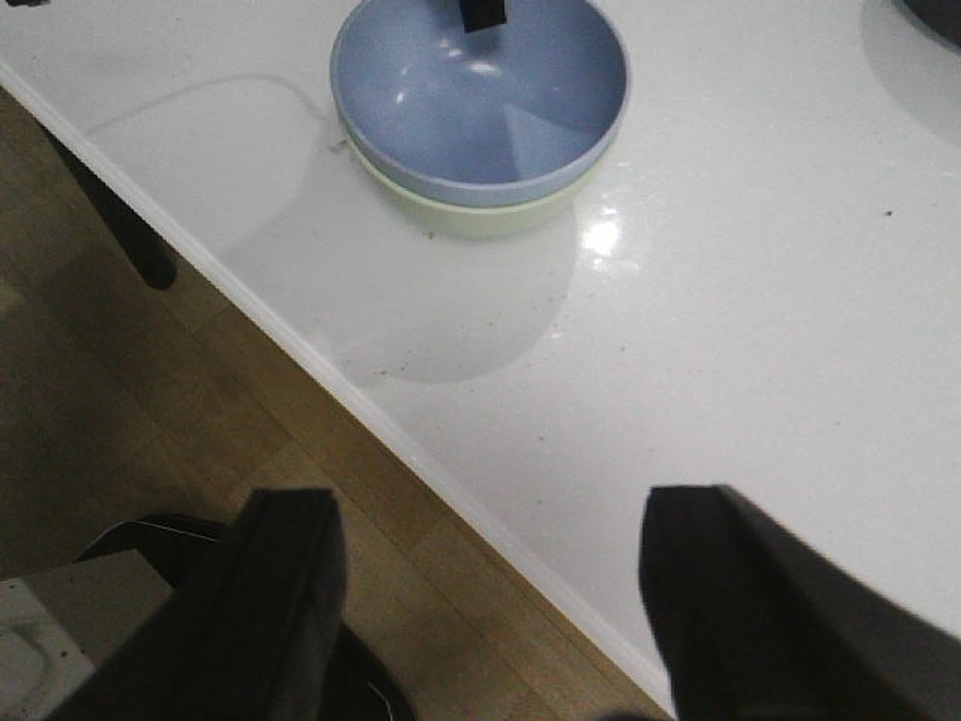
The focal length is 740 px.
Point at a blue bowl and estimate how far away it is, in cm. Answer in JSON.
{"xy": [485, 119], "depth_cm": 39.4}
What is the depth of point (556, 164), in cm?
37.2
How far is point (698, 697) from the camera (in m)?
0.086
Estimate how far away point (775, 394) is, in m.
0.353
